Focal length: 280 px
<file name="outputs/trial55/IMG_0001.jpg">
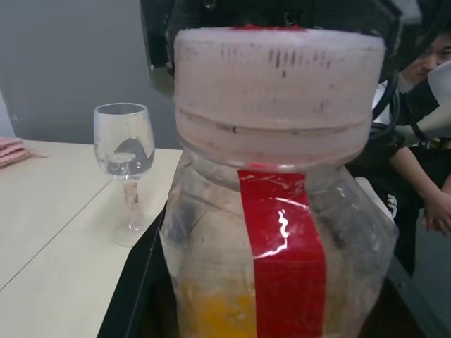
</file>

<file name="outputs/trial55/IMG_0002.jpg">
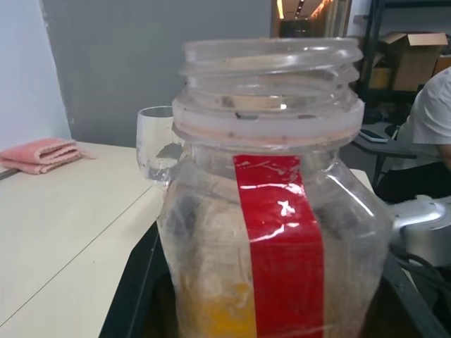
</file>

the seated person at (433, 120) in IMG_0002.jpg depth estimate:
91 cm
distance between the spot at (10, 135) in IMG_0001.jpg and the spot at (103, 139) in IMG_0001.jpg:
60 cm
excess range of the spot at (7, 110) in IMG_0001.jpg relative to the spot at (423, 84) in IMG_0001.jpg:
41 cm
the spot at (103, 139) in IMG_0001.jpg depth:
29 cm
